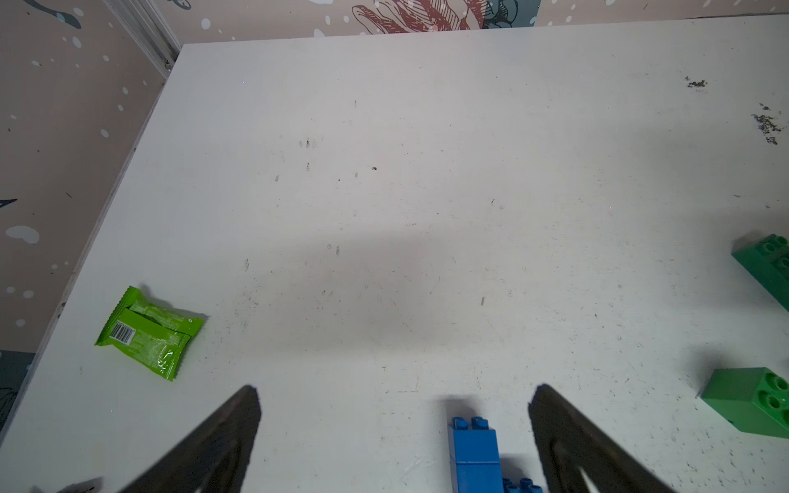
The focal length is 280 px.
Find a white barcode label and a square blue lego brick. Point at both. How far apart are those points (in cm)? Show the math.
White barcode label: pixel (121, 332), depth ≈ 25.8 cm
Square blue lego brick: pixel (472, 440), depth ≈ 20.3 cm
Difference across the image ≈ 31.6 cm
Depth difference = 25.8 - 20.3 = 5.5 cm
Total distance = √(difference across the image² + depth difference²) = √(31.6² + 5.5²) = 32.1 cm
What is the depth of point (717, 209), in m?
0.307
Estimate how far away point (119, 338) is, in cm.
25.7
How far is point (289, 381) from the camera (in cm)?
25.1
